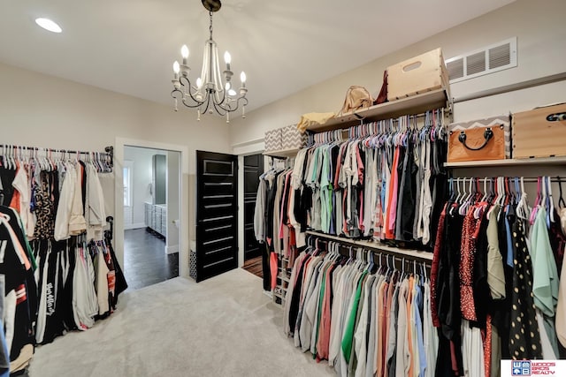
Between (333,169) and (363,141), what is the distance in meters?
0.32

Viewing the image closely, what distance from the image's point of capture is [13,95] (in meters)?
2.15

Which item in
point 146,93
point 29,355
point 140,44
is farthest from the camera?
point 146,93

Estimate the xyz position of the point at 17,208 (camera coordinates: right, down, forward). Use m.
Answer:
(-2.34, 0.18, 1.92)

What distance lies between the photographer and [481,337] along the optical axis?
125 cm

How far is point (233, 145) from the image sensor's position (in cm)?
385

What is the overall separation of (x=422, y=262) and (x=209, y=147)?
10.8 ft

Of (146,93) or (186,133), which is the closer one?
(146,93)

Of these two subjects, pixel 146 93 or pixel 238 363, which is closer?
pixel 238 363

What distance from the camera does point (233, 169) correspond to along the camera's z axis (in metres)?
3.72

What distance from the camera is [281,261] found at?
2566 millimetres

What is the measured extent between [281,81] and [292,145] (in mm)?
826

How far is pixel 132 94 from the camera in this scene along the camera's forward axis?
287cm

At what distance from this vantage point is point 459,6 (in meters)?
1.47

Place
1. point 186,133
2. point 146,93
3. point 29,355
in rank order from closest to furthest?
point 29,355 → point 146,93 → point 186,133

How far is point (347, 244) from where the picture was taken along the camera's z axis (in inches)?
80.7

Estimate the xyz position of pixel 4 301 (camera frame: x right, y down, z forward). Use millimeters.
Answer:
(-1505, 613, 1180)

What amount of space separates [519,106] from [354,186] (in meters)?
1.16

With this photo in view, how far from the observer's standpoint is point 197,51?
1.95 meters

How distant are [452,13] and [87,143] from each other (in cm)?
371

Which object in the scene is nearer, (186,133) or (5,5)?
(5,5)

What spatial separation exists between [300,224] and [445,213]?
1133 millimetres

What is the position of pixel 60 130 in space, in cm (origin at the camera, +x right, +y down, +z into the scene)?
(-244, -64, 239)
